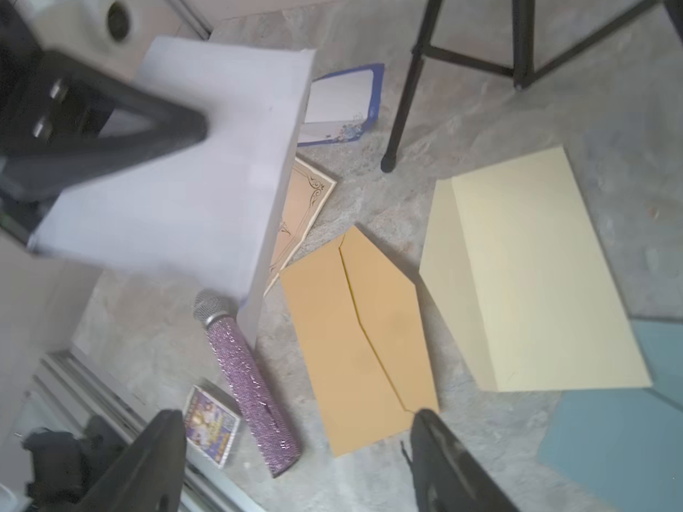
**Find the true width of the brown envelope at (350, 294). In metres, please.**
About 0.149 metres.

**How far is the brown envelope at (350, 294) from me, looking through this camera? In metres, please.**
About 0.461 metres.

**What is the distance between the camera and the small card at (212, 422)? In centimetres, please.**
About 47.8 centimetres.

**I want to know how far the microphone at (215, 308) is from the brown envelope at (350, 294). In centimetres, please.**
About 18.7 centimetres.

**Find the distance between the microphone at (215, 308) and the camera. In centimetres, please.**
About 50.9 centimetres.

